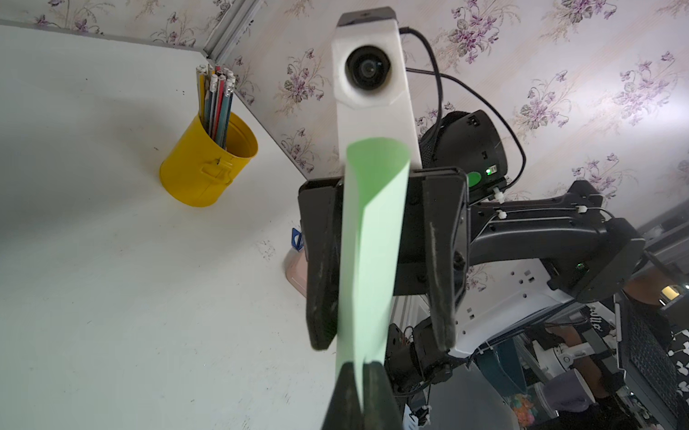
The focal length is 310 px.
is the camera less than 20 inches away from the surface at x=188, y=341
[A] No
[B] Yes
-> B
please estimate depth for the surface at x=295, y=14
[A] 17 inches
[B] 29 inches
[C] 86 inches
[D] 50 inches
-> B
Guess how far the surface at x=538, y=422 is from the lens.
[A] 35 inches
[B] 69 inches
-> A
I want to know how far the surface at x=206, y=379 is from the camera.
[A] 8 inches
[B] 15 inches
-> B
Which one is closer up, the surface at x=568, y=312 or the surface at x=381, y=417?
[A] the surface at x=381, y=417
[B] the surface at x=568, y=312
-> A
